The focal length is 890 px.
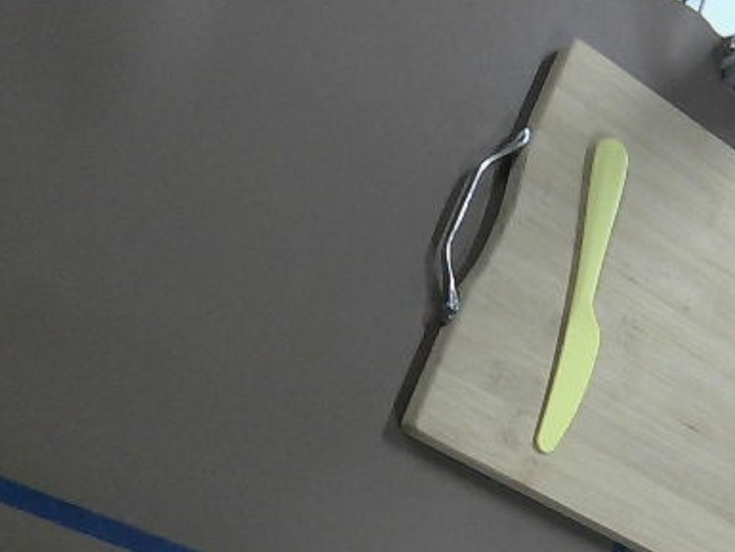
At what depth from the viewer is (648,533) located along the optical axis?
459 millimetres

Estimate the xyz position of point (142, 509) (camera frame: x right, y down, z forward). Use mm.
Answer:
(-99, 103, 393)

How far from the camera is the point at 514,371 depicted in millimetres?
449

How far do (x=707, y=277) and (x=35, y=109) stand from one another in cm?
36.2

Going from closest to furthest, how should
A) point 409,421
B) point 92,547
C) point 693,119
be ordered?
point 92,547, point 409,421, point 693,119

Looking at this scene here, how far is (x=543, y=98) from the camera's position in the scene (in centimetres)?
49.2

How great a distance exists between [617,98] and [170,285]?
26.9 cm

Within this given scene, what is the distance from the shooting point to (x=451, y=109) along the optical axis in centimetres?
48.2

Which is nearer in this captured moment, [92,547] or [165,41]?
[92,547]

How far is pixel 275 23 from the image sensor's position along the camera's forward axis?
0.456 m

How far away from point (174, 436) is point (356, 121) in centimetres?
18.1

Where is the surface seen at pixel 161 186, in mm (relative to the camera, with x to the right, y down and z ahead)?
(-95, -41, 422)

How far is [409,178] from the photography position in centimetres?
46.6

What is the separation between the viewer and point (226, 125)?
438 mm

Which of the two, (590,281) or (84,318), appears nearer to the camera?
(84,318)

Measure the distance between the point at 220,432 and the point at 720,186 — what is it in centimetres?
32.2

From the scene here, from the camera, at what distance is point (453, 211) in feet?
1.546

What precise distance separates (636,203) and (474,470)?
0.581 feet

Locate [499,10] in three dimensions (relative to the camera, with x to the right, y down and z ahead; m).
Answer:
(0.074, -0.148, 0.503)

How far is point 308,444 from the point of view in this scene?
0.423 meters

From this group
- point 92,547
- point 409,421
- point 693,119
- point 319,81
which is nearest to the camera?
point 92,547

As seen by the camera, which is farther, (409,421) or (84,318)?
(409,421)

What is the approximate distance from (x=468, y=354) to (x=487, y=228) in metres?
0.073
